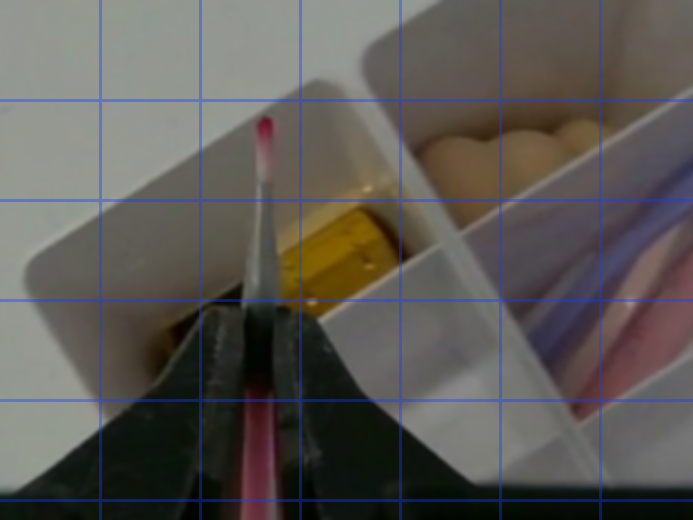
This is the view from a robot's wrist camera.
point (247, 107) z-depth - 0.390 m
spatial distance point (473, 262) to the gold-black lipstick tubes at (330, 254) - 0.072 m
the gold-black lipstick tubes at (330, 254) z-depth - 0.303 m
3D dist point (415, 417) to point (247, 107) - 0.139 m
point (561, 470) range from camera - 0.255 m
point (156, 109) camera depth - 0.396 m
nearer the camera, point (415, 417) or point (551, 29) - point (551, 29)
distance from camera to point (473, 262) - 0.240 m
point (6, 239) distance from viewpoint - 0.387 m
